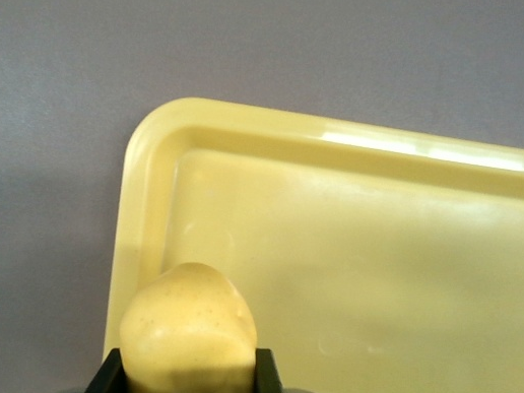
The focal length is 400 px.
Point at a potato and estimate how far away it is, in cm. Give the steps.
Position in the image: (188, 345)
Opposite edges: (124, 370), (254, 370)
Size in the image = 254 − 124 = 130 px
True size ≈ 4.3 cm
Distance from the camera = focal length × true size / size in the image = 400 × 4.3 / 130 = 13.2 cm
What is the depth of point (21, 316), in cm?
24.9
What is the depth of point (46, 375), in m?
0.254
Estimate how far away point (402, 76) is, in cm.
22.6
